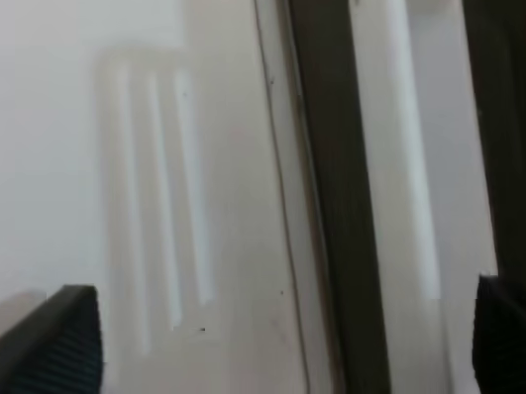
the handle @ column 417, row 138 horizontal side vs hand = Right
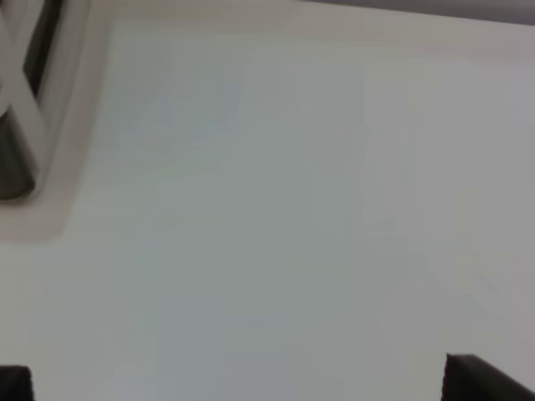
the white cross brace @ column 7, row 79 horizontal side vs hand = Left
